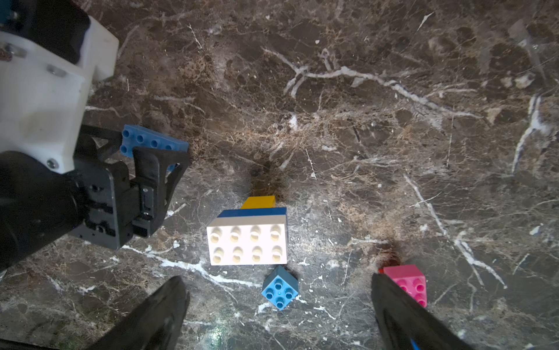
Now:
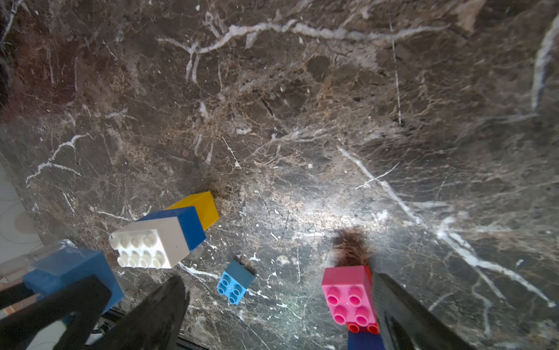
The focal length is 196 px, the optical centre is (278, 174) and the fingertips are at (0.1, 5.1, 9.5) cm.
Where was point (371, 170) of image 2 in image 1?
[423, 194]
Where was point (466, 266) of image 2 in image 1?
[467, 264]
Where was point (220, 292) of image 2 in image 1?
[266, 298]
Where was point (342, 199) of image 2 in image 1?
[398, 213]
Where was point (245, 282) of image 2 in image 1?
[293, 286]
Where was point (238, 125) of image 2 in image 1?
[325, 143]
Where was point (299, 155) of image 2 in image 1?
[373, 176]
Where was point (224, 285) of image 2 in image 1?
[275, 290]
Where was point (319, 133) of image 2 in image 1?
[393, 162]
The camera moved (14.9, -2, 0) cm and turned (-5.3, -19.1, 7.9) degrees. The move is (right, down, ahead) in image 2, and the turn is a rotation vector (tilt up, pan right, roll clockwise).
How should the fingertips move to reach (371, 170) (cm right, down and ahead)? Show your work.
Same point in image 1: (423, 194)
Lens distortion: small
Corrected for the turn = (423, 194) rotated by (5.3, 19.1, -7.9) degrees = (565, 146)
Parallax in x = 565 - 371 = 194 px
Pixels from centre = 565 - 278 = 287 px
Depth = (focal length * move right - pixels from centre * move ahead) / parallax = (196 * 14.9 - 287 * 0) / 194 = (2920.4 - 0) / 194 = 2920.4 / 194 = 15.1 cm
Right of the camera = (x - centre x) * depth / focal length = (371 - 278) * 15.1 / 196 = 7.2 cm
Down from the camera = (y - centre y) * depth / focal length = (170 - 174) * 15.1 / 196 = -0.3 cm
Offset = (right, down, depth) - fingertips = (7.2, -0.3, 15.1) - (0.1, 5.1, 9.5) = (7.1, -5.4, 5.6) cm
Is that point where the fingertips would close? no
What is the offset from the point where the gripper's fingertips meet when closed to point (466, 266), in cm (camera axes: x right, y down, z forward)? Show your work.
Same point in image 1: (467, 264)
Lens distortion: small
Corrected for the turn = (467, 264) rotated by (5.3, 19.1, -7.9) degrees = (666, 242)
Parallax in x = 666 - 466 = 200 px
Pixels from centre = 666 - 278 = 388 px
Depth = (focal length * move right - pixels from centre * move ahead) / parallax = (196 * 14.9 - 388 * 0) / 200 = (2920.4 - 0) / 200 = 2920.4 / 200 = 14.6 cm
Right of the camera ~ 14.1 cm
Down from the camera ~ 6.4 cm
Offset = (right, down, depth) - fingertips = (14.1, 6.4, 14.6) - (0.1, 5.1, 9.5) = (14.0, 1.3, 5.1) cm
Is that point where the fingertips would close? no
